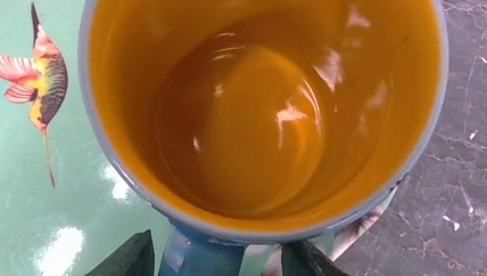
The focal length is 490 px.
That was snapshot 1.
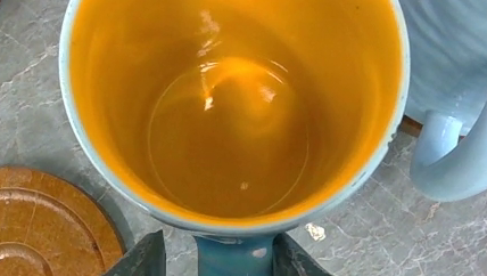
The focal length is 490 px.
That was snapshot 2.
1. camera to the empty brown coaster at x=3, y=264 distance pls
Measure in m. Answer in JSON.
{"answer_m": 0.211}
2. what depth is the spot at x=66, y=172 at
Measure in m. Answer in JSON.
{"answer_m": 0.227}
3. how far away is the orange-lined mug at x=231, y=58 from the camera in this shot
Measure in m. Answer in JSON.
{"answer_m": 0.165}
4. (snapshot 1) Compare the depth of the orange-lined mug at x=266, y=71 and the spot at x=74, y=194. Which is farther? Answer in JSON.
{"answer": "spot at x=74, y=194"}
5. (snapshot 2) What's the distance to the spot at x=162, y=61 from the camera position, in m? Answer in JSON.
{"answer_m": 0.154}
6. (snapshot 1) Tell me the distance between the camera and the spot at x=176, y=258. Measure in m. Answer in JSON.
{"answer_m": 0.125}
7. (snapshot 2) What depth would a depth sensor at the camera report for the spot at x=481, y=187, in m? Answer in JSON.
{"answer_m": 0.161}
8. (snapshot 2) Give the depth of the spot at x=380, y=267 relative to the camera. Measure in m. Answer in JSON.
{"answer_m": 0.226}
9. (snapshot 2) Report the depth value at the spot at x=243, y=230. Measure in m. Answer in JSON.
{"answer_m": 0.109}
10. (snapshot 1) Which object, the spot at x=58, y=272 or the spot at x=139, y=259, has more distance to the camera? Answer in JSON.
{"answer": "spot at x=58, y=272"}
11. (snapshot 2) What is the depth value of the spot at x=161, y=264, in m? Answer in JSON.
{"answer_m": 0.126}
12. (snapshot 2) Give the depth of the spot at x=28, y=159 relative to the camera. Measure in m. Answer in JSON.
{"answer_m": 0.228}
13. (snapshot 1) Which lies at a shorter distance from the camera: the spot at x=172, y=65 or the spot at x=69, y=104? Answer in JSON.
{"answer": "spot at x=172, y=65"}
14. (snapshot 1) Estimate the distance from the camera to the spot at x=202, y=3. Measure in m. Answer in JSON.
{"answer_m": 0.131}
